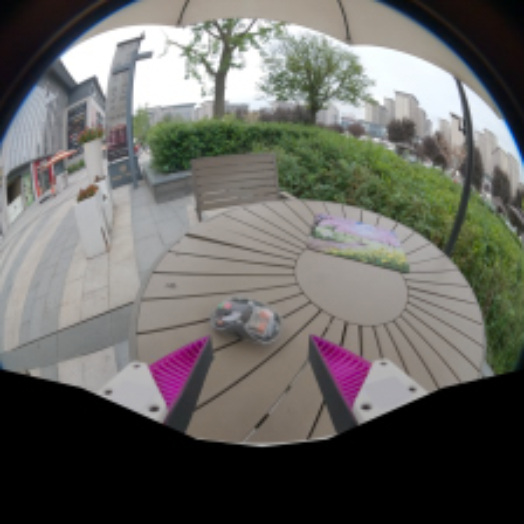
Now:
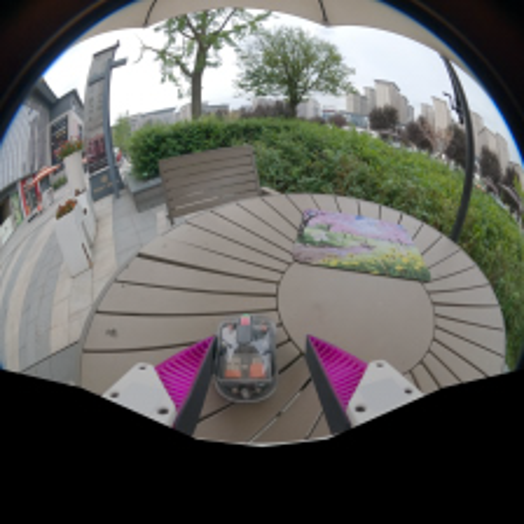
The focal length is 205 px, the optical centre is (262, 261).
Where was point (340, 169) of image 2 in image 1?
[353, 180]
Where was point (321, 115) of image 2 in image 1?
[340, 123]
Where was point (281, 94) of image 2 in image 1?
[302, 100]
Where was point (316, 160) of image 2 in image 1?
[332, 169]
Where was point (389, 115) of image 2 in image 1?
[407, 128]
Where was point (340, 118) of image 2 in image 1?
[358, 127]
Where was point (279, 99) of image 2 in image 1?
[300, 104]
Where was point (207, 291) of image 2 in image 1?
[245, 261]
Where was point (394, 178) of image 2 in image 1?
[401, 192]
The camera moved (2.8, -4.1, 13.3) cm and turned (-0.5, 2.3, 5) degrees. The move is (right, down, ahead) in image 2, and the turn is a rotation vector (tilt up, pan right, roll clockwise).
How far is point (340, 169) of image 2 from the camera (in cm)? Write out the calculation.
Match in image 1: (353, 180)
Lens distortion: too large to triangulate
Depth ≈ 179.1 cm
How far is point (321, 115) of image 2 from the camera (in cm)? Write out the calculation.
Match in image 1: (340, 123)
Lens distortion: too large to triangulate
Depth ≈ 472.9 cm
